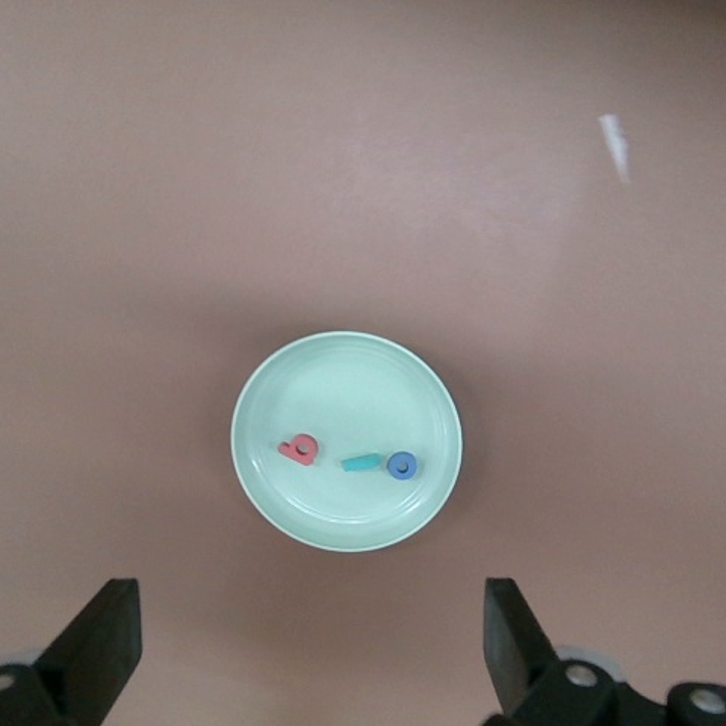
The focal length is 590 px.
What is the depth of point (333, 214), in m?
0.489
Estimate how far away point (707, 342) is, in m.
0.487
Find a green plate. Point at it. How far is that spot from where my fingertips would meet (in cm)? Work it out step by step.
Where the fingertips would meet: at (314, 591), depth ≈ 16.4 cm
Green plate: at (354, 392), depth ≈ 51.3 cm
Ahead = object depth − fingertip depth = 51.3 − 16.4 = 34.9 cm
Right of the fingertips ≈ 1.4 cm
Down from the fingertips ≈ -4.2 cm
Straight-line distance = √(ahead² + right² + down²) = √(34.9² + 1.4² + (-4.2)²) = 35.2 cm
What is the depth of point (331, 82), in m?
0.469
